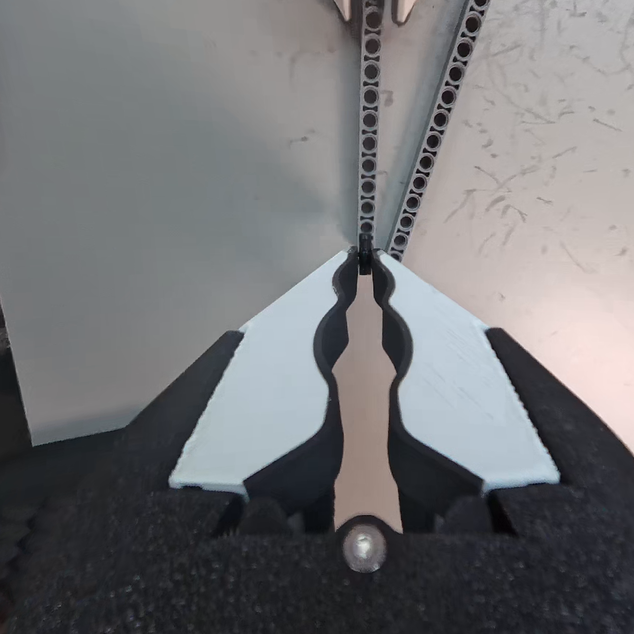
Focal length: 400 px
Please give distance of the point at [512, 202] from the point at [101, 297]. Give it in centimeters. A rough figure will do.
18
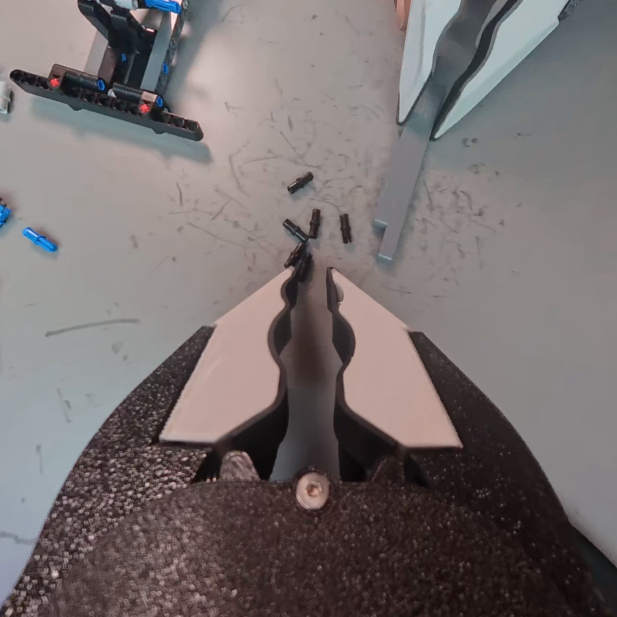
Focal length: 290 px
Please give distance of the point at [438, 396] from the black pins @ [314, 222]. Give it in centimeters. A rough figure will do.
11
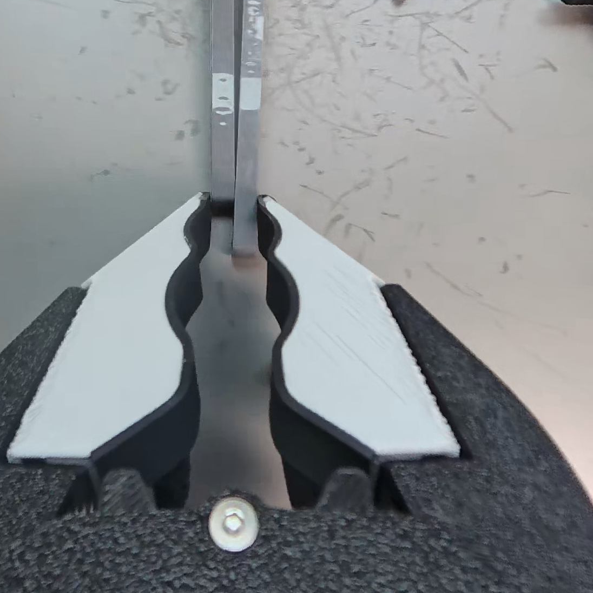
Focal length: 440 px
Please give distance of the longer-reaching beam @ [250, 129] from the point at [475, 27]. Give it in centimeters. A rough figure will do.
10
